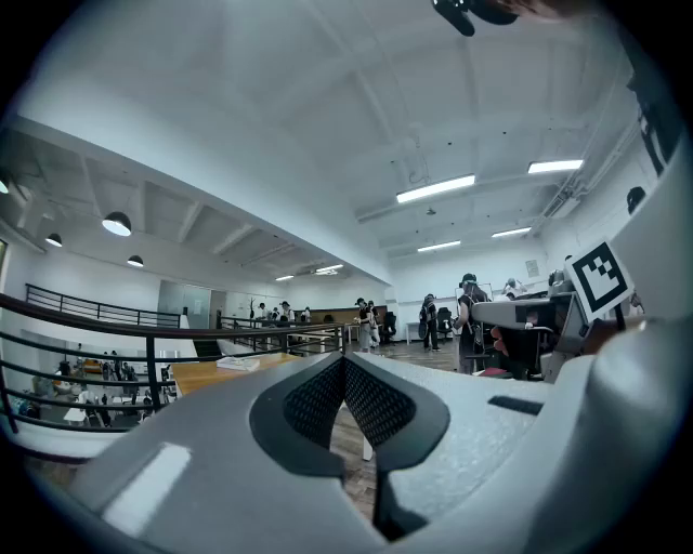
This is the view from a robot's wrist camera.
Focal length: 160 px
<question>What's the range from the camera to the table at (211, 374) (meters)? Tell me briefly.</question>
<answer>Maybe 0.71 m.</answer>
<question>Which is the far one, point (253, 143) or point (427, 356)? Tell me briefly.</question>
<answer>That's point (427, 356).</answer>
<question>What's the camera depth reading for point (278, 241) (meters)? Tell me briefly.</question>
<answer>It's roughly 5.14 m from the lens.</answer>
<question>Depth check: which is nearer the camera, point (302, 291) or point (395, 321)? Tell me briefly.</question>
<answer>Pretty sure it's point (395, 321).</answer>
